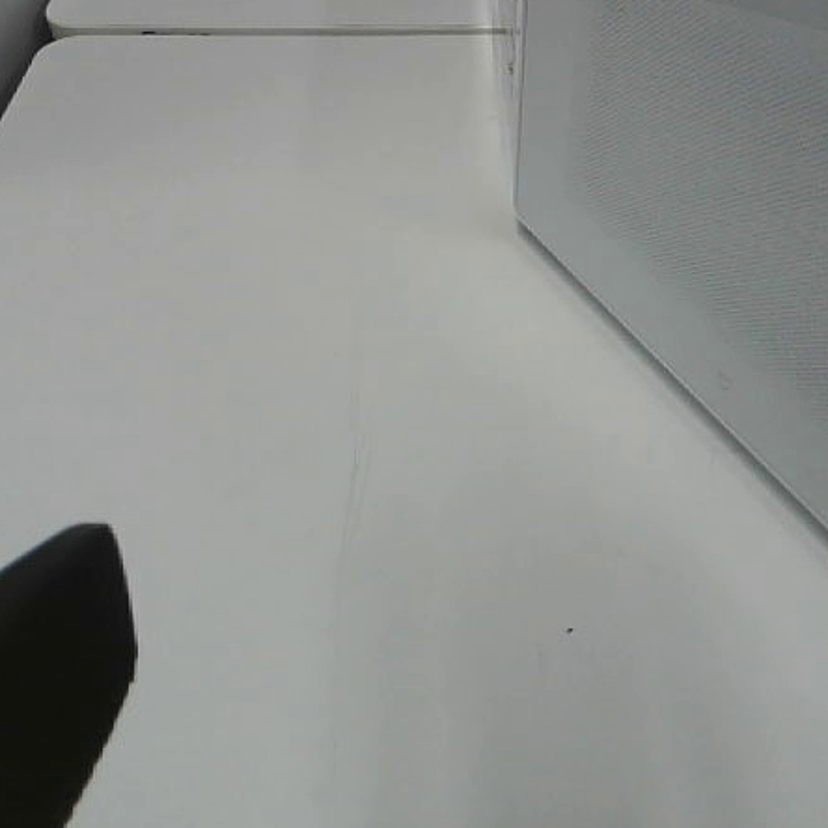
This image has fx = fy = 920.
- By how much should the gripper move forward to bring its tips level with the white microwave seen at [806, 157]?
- roughly 22.8 cm
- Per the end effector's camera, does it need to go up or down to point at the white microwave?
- up
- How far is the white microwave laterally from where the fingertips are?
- right by 11.4 cm
